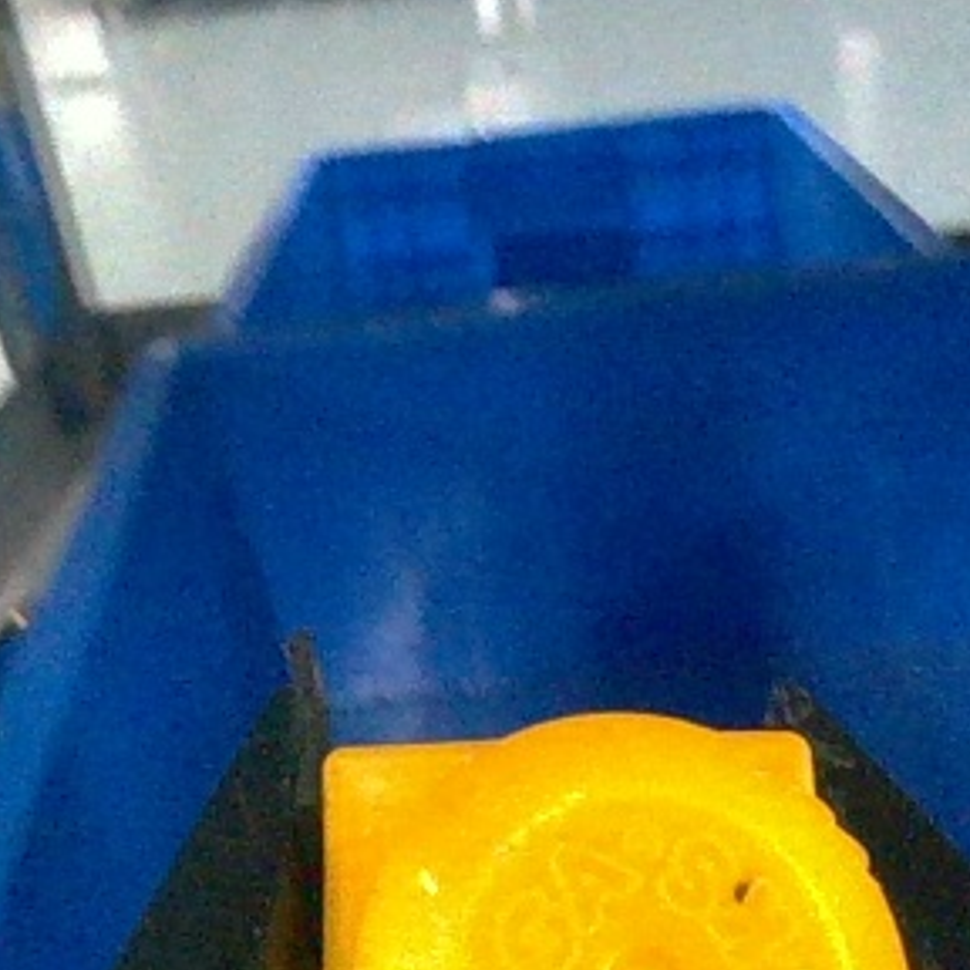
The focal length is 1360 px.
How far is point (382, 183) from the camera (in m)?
0.898
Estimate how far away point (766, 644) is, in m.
0.566
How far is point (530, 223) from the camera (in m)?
0.902
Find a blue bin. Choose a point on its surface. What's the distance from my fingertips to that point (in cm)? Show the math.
Where the fingertips would meet: at (532, 746), depth ≈ 10.0 cm
Blue bin: at (708, 190), depth ≈ 88.3 cm
Ahead = object depth − fingertip depth = 88.3 − 10.0 = 78.3 cm
Right of the fingertips ≈ 18.2 cm
Down from the fingertips ≈ -18.5 cm
Distance = √(ahead² + right² + down²) = √(78.3² + 18.2² + (-18.5)²) = 82.5 cm
